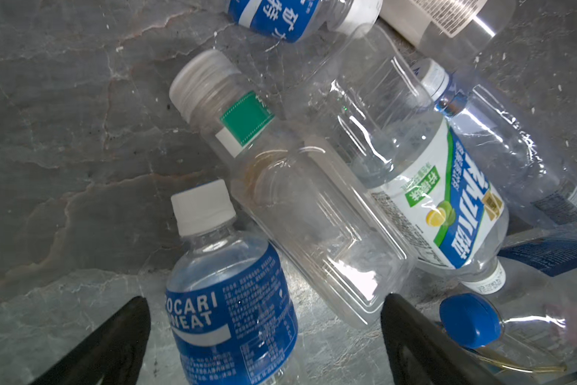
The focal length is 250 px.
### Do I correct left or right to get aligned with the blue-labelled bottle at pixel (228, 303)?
left

